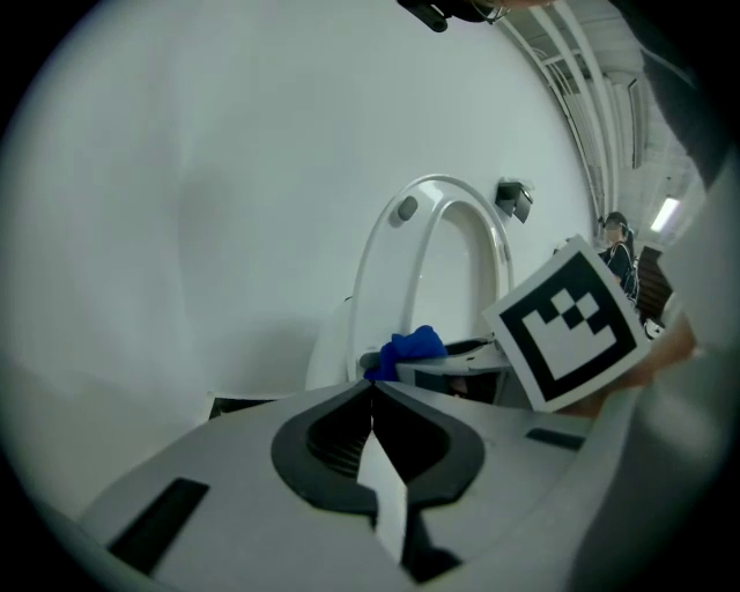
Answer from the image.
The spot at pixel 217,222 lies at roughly 33 cm from the camera.
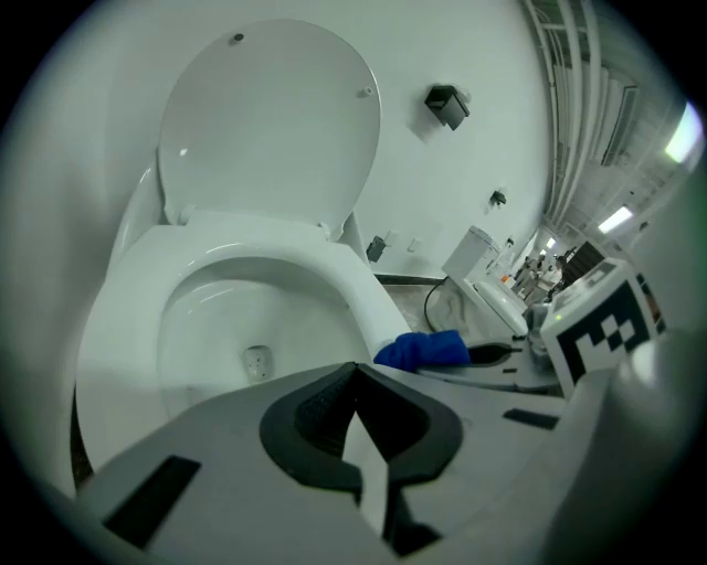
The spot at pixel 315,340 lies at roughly 34 cm from the camera.
